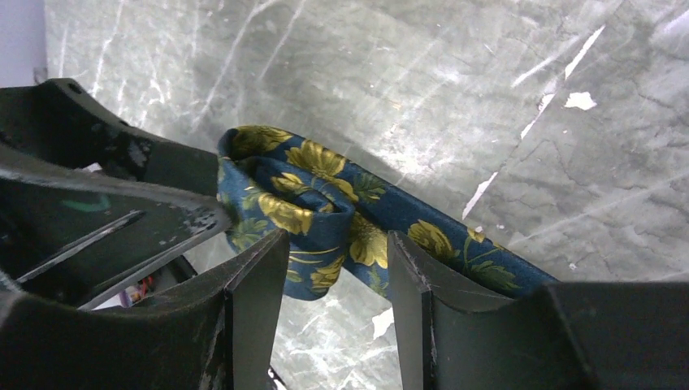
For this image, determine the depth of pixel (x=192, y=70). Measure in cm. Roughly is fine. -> 25 centimeters.
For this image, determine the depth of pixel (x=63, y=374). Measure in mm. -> 38 millimeters.
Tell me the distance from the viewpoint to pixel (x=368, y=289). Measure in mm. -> 194 millimeters.
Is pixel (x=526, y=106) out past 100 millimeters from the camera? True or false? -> True.
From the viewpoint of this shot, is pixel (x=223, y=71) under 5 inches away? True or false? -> False.
